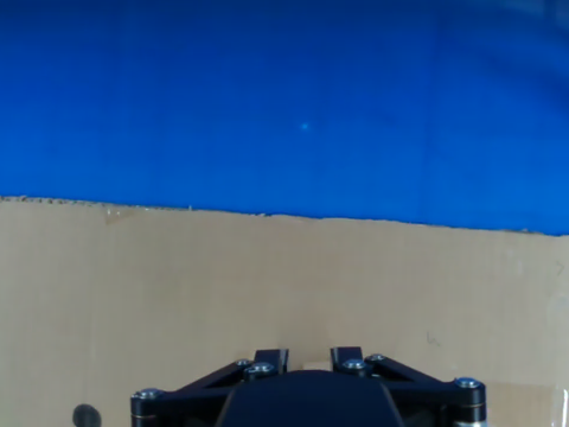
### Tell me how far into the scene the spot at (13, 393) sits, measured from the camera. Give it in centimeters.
About 40.6 cm

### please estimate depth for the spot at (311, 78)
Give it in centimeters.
About 39.5 cm

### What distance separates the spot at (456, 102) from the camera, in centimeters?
About 38.6 cm

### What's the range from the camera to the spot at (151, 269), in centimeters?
About 40.0 cm

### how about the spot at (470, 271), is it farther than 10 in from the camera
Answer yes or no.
Yes

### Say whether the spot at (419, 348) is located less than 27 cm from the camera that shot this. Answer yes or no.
No

